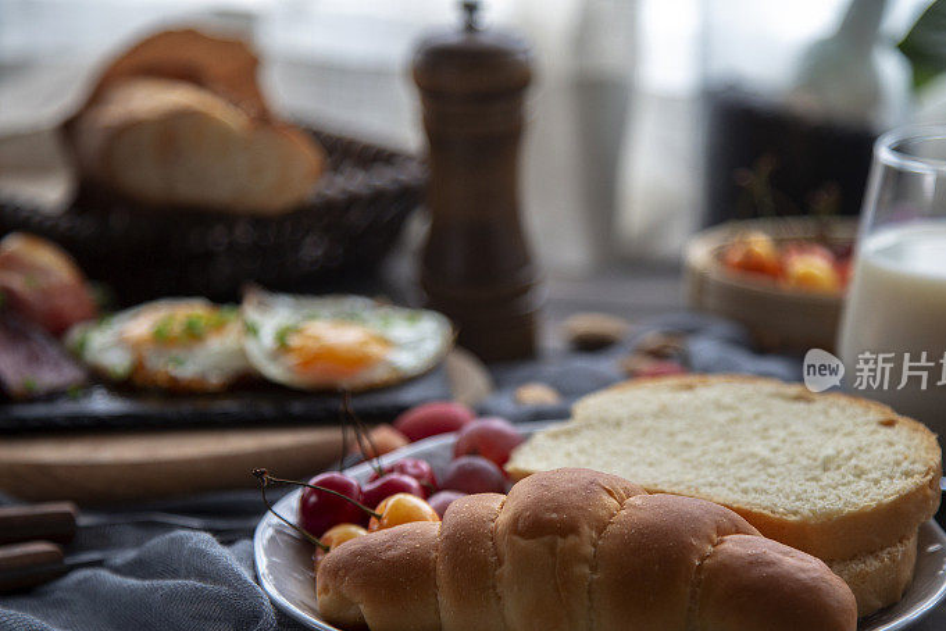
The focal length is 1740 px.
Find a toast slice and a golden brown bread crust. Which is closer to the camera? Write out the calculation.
Toast slice: at (760, 455), depth ~ 55.8 cm
Golden brown bread crust: at (584, 578), depth ~ 48.2 cm
Depths: 48.2 < 55.8
Closer: golden brown bread crust
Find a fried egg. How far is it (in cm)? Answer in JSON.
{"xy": [341, 341], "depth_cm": 71.9}
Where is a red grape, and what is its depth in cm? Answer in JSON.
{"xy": [432, 420], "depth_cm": 65.6}
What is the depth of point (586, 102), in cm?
105.7
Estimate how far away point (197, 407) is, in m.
0.703
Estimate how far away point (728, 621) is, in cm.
47.4
